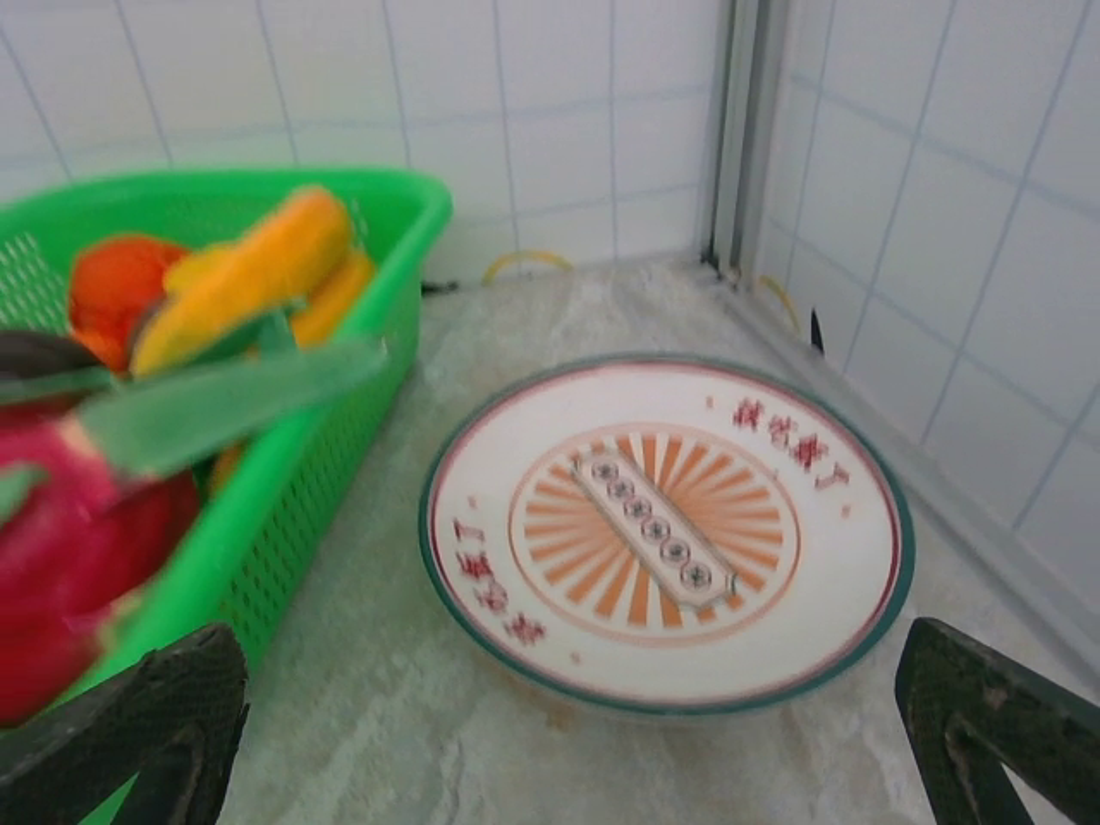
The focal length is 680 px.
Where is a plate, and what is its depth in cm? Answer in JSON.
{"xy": [671, 518], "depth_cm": 29.3}
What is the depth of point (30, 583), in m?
0.166
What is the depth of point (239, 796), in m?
0.215
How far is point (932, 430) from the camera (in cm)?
38.4
